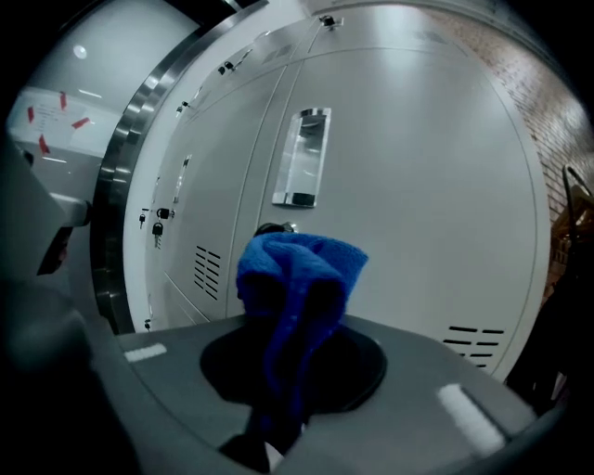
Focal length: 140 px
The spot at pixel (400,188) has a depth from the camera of 83 millimeters.
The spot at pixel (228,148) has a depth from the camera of 169 millimeters.
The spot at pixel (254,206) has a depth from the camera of 137 millimeters.
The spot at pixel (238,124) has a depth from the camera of 167 millimeters.
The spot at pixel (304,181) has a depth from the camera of 115 millimeters.
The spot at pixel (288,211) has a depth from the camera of 120 millimeters.
